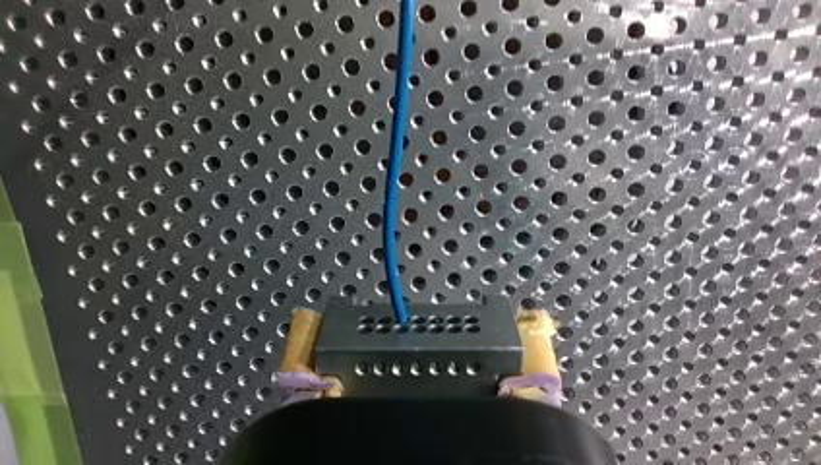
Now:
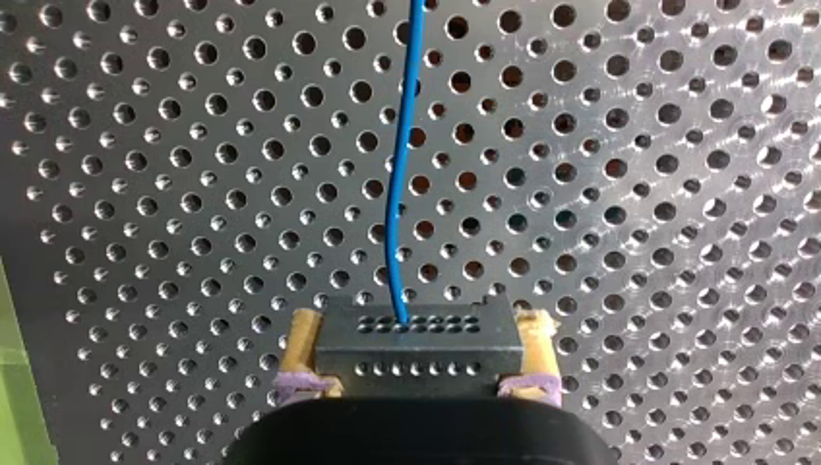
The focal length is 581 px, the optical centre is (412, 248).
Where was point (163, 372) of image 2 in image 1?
[168, 375]
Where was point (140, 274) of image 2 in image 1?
[150, 298]
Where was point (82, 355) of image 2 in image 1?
[102, 365]
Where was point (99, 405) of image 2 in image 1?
[116, 407]
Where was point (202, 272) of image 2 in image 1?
[201, 295]
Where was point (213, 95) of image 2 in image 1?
[208, 159]
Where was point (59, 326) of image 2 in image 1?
[82, 343]
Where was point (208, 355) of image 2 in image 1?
[207, 360]
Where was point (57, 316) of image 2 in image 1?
[80, 335]
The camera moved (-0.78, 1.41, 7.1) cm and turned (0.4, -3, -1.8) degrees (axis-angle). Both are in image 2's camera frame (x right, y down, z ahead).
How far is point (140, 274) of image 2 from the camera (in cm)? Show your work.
In image 1: (150, 298)
Lens distortion: small
Corrected for the turn = (150, 298) rotated by (-0.4, 3, 1.8) degrees = (184, 293)
Parallax in x = 184 − 140 = 44 px
Pixels from centre = 184 − 412 = -228 px
Depth = (focal length × move right − pixels from centre × move ahead) ÷ parallax = (581 × (-0.78) − (-228) × 7.1) ÷ 44 = (-453.18 − (-1618.8)) ÷ 44 = 1165.62 ÷ 44 = 26.5 cm
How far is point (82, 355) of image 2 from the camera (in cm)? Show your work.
In image 1: (102, 365)
Lens distortion: small
Corrected for the turn = (102, 365) rotated by (-0.4, 3, 1.8) degrees = (136, 357)
Parallax in x = 136 − 82 = 54 px
Pixels from centre = 136 − 412 = -276 px
Depth = (focal length × move right − pixels from centre × move ahead) ÷ parallax = (581 × (-0.78) − (-276) × 7.1) ÷ 54 = (-453.18 − (-1959.6)) ÷ 54 = 1506.42 ÷ 54 = 27.9 cm
